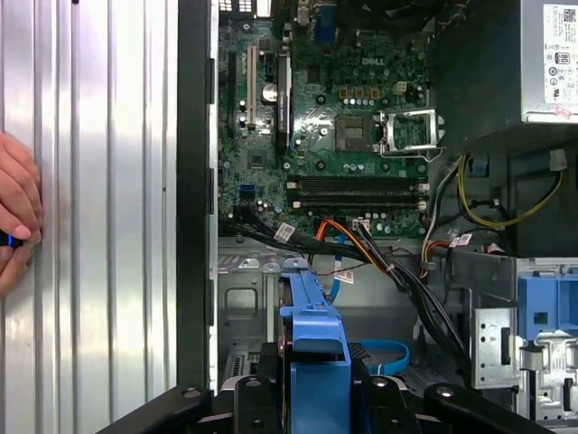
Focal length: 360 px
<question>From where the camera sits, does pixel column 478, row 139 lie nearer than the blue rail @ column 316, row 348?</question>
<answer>nope</answer>
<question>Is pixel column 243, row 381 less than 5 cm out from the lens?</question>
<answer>nope</answer>
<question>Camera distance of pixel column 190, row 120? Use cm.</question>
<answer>24.0 cm.</answer>
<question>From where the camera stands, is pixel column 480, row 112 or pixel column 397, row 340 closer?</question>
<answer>That would be pixel column 480, row 112.</answer>
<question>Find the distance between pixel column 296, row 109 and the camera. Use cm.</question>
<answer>I'd estimate 40.6 cm.</answer>
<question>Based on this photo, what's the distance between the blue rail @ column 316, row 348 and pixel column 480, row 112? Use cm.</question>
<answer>29.9 cm</answer>
